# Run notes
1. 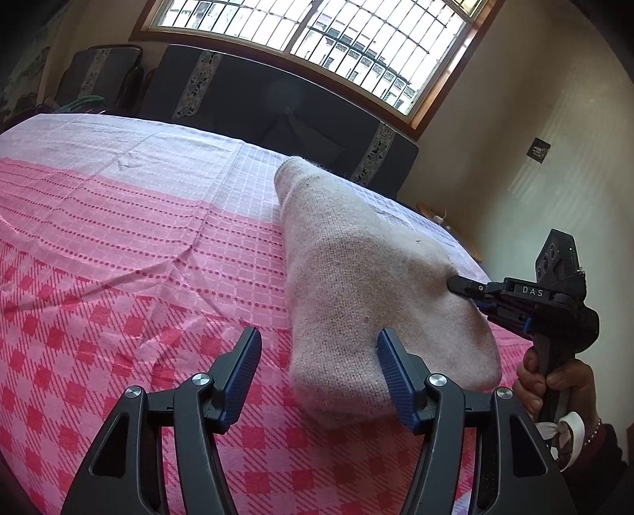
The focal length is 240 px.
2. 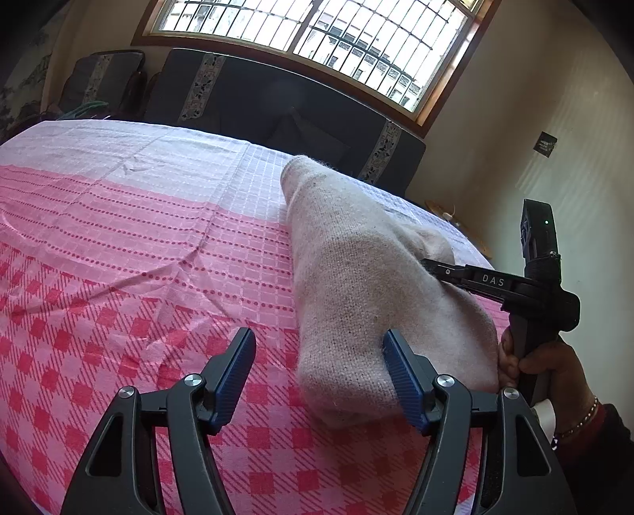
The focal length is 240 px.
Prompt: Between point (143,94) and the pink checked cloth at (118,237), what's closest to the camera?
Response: The pink checked cloth at (118,237)

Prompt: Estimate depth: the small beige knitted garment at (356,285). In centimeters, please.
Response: 13.2 cm

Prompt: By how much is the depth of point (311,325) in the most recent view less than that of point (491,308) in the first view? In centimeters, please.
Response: 8.0 cm

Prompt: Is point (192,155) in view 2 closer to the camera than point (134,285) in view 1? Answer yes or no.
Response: No

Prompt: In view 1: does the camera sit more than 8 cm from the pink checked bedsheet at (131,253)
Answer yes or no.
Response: Yes

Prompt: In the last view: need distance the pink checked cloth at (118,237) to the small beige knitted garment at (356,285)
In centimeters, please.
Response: 19.1 cm

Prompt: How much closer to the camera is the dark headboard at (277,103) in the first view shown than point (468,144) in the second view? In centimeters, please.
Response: 43.4 cm

